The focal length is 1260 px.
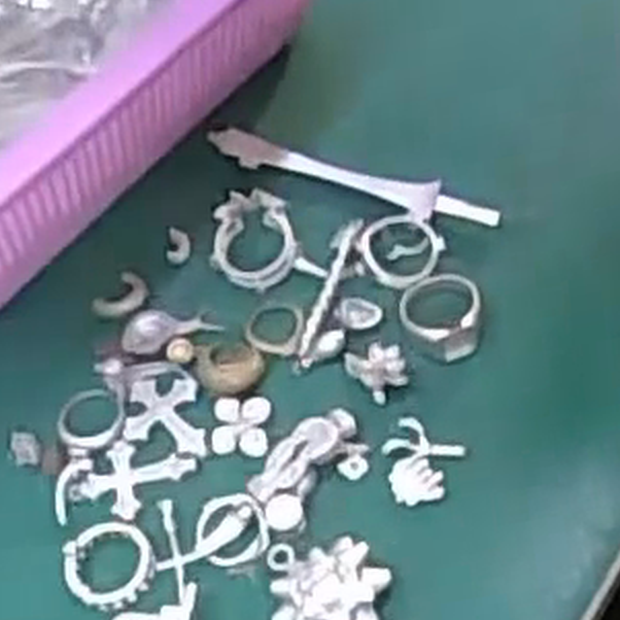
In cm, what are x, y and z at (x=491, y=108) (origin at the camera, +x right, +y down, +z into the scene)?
(6.3, -7.0, 43.4)

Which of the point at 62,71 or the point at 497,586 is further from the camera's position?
the point at 62,71

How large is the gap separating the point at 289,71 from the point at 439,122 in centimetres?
5.5

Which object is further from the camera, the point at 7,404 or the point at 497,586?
the point at 7,404

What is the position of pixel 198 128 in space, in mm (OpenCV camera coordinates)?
(-36, -60, 421)

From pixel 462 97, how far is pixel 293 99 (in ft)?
0.192

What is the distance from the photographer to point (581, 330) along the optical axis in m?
0.376

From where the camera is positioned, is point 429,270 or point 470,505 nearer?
point 470,505

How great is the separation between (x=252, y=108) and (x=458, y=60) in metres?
0.078

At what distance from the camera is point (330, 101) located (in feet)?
1.427

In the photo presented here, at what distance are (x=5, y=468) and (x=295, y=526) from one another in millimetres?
89

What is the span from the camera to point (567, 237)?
15.42 inches

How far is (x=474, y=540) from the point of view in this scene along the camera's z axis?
0.344 m

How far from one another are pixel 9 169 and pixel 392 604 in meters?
0.150

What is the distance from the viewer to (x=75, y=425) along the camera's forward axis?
37.6 cm

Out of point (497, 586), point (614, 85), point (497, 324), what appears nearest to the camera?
point (497, 586)

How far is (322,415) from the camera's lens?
1.195 feet

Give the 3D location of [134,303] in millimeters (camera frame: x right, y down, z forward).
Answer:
(-53, -2, 397)

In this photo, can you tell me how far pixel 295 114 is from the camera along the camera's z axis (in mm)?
429

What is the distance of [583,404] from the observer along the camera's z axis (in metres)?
0.362

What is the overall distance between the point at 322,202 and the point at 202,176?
40 mm

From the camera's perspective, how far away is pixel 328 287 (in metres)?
0.388

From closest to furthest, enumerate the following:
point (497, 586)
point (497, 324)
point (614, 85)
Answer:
point (497, 586)
point (497, 324)
point (614, 85)
